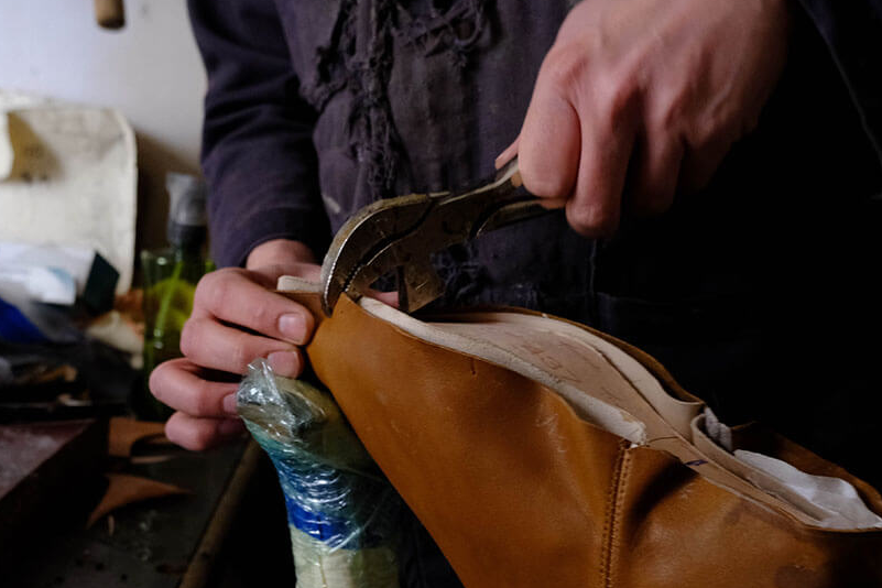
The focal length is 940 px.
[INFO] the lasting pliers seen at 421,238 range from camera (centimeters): 34.3
